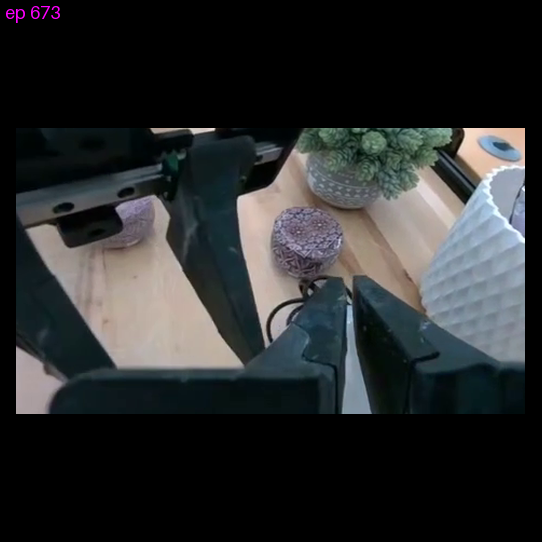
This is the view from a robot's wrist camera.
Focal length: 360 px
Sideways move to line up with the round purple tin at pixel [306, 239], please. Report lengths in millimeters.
Left: 20 mm
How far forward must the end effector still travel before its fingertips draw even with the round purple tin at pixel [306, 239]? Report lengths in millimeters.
Approx. 170 mm
